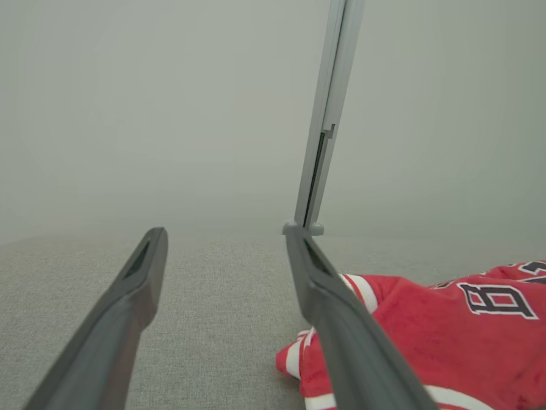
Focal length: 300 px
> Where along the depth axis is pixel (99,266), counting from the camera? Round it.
Approx. 35 centimetres
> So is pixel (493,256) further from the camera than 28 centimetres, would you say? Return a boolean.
True
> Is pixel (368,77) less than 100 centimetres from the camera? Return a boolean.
True
